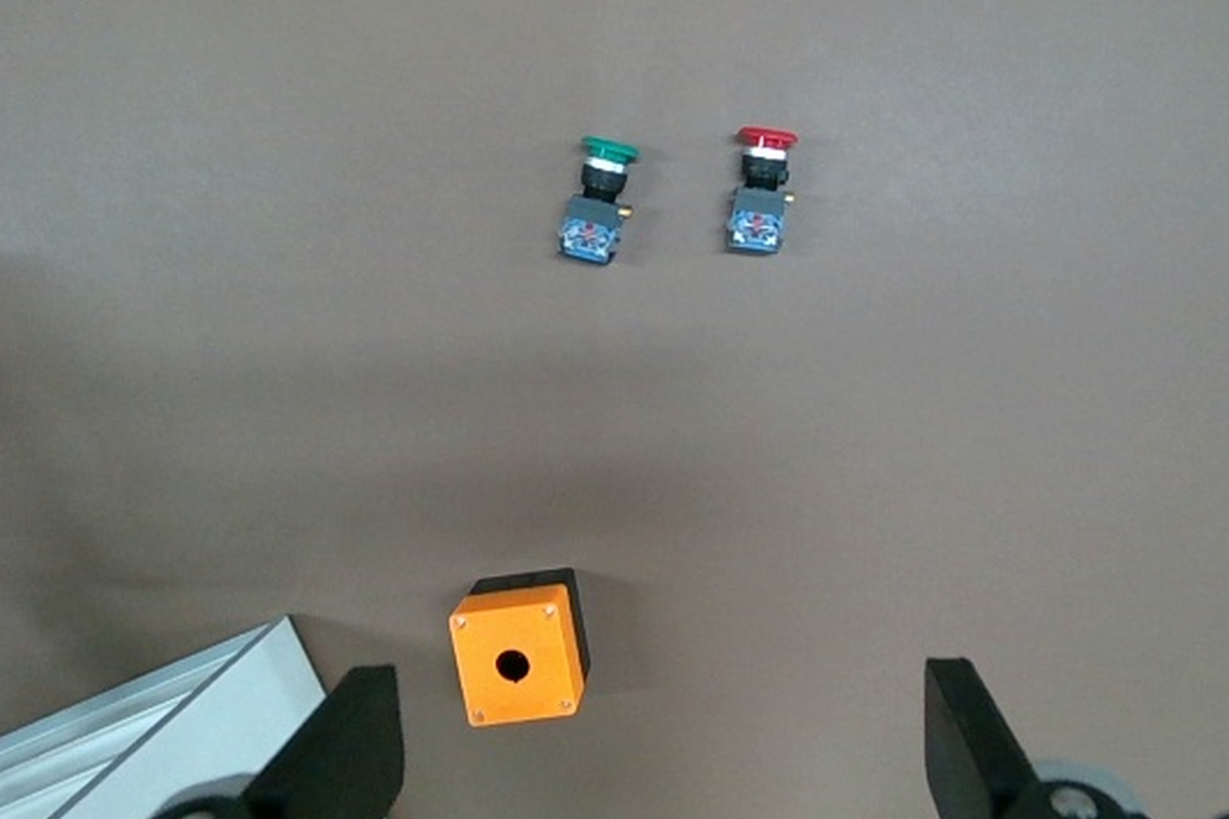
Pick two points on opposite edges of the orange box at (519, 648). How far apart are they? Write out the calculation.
Real span ≈ 9.6 cm
Endpoints: (509, 575), (530, 719)
Apparent span = √((530 − 509)² + (719 − 575)²) = 146 px
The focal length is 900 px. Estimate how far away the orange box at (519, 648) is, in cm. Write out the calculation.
Distance = focal length × real span ÷ apparent span = 900 × 9.6 ÷ 146 = 59.2 cm
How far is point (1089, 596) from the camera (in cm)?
62.9
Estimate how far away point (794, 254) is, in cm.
60.2
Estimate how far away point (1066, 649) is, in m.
0.634
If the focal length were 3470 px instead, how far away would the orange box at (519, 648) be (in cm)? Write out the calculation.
Distance = focal length × real span ÷ apparent span = 3470 × 9.6 ÷ 146 = 228.2 cm
